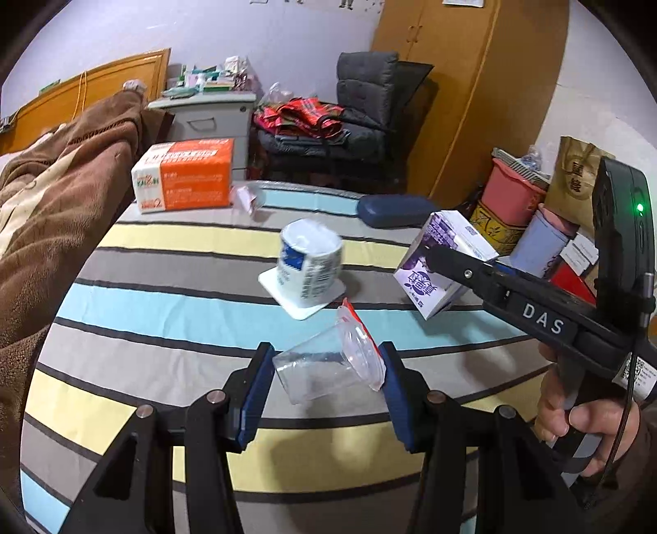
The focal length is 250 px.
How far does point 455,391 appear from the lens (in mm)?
178

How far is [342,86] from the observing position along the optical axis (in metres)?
0.784

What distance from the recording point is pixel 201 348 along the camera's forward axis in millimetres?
163

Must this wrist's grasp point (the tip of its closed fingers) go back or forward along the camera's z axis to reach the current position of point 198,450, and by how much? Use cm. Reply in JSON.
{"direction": "back", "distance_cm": 8.2}

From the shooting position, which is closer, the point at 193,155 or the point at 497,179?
the point at 193,155

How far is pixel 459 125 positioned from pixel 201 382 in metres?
0.910

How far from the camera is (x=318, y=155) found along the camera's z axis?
28.55 inches

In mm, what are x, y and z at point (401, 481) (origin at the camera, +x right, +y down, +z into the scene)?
(51, 131, 123)

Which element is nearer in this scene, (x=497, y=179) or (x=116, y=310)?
(x=116, y=310)

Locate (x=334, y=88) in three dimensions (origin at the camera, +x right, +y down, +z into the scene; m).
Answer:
(0.051, -1.053, 1.067)

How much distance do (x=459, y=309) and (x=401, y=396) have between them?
213 mm

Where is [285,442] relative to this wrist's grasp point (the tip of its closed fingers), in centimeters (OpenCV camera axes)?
(-2.4, 6.4, 0.2)

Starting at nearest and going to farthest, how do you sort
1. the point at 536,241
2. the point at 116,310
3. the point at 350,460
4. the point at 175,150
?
the point at 350,460, the point at 116,310, the point at 175,150, the point at 536,241

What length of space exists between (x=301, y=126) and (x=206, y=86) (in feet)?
1.711

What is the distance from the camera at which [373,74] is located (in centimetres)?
60.0

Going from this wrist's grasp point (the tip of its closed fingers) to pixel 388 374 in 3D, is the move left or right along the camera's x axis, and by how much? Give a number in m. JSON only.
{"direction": "right", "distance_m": 0.025}

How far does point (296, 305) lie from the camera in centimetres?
20.8

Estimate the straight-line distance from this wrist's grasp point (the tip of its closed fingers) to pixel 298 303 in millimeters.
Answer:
81

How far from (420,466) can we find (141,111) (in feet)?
3.368

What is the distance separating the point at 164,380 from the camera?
0.454 feet

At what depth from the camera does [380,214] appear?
310 mm

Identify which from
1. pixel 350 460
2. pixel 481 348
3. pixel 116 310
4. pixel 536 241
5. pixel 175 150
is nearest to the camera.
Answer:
pixel 350 460

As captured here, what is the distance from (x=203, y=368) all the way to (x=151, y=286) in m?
0.095

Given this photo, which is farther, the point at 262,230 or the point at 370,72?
the point at 370,72

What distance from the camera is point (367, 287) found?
0.242 m

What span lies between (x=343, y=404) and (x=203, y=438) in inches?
4.80

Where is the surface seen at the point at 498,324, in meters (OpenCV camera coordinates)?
(0.205, 0.049, 0.246)
